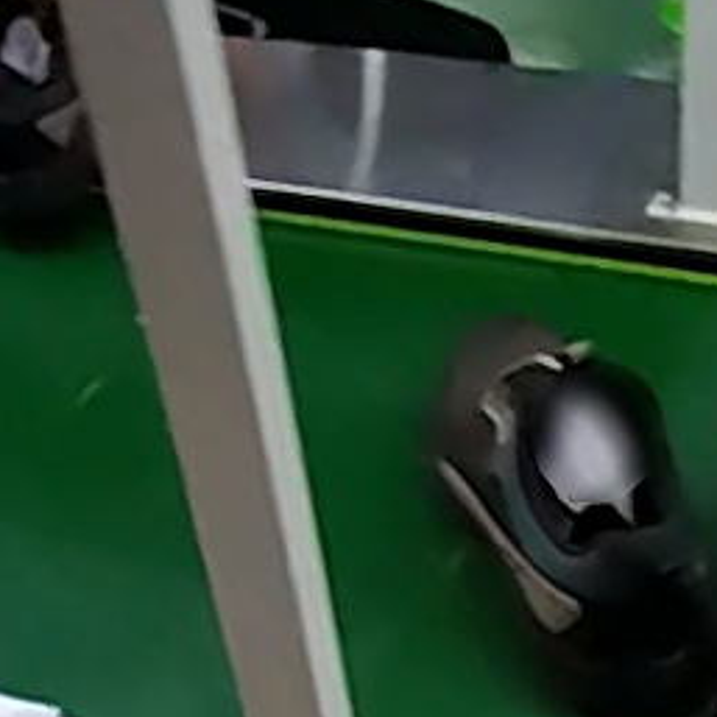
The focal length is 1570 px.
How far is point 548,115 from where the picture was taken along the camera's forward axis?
136.3 centimetres

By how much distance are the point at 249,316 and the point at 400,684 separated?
1.434ft

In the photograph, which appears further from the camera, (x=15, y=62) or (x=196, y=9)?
(x=15, y=62)

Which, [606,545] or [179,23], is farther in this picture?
[606,545]

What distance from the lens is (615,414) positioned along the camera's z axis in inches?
33.57

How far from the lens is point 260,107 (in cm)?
164.4

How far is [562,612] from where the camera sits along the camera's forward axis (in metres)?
0.84

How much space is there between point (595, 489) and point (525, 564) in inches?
2.26

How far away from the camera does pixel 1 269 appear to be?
133.8cm

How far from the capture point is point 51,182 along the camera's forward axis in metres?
1.28

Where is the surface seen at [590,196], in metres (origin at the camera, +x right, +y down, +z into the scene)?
(0.204, -0.142, 1.382)

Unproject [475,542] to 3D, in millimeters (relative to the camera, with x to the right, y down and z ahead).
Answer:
(75, 118, 1005)

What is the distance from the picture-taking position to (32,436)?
1.15m

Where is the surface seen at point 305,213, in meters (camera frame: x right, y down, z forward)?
(-0.040, -0.109, 1.188)

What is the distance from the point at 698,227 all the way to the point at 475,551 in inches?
13.22

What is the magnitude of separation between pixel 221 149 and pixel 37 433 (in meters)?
0.70

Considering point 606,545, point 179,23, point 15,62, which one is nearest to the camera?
point 179,23

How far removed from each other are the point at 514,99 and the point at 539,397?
1.739ft

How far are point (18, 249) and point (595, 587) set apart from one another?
68.9 centimetres

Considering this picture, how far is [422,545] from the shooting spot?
3.179 ft

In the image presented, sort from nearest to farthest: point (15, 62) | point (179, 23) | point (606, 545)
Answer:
point (179, 23)
point (606, 545)
point (15, 62)

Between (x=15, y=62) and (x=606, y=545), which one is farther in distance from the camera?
(x=15, y=62)

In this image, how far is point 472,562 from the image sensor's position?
999 mm
